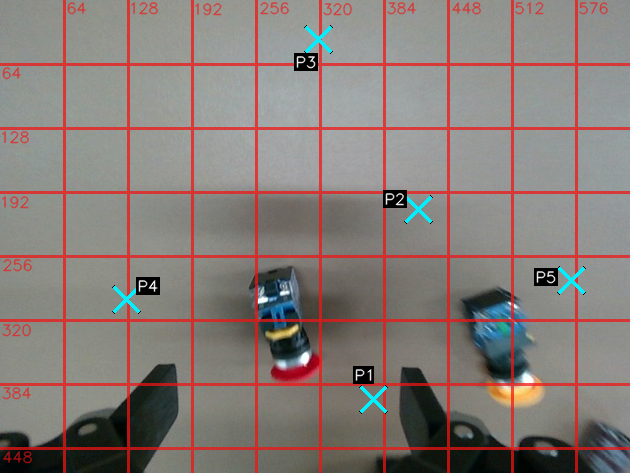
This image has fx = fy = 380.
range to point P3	26 centimeters
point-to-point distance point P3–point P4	24 centimeters
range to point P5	29 centimeters
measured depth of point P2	28 centimeters
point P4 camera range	29 centimeters
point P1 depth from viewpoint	31 centimeters
